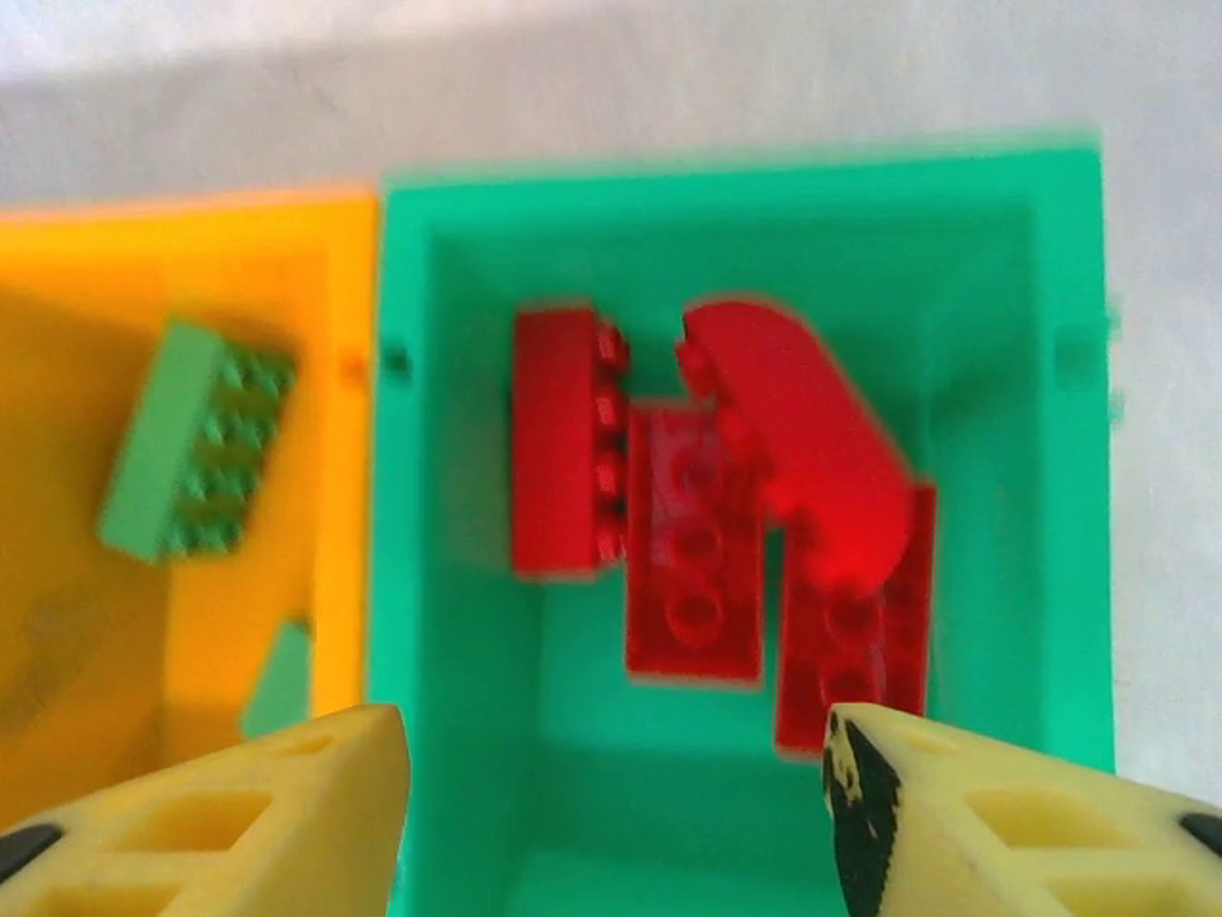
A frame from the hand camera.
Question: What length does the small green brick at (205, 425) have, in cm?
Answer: 6.2cm

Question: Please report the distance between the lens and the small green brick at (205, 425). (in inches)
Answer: 7.8in

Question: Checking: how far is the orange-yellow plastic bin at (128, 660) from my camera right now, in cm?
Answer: 21.7cm

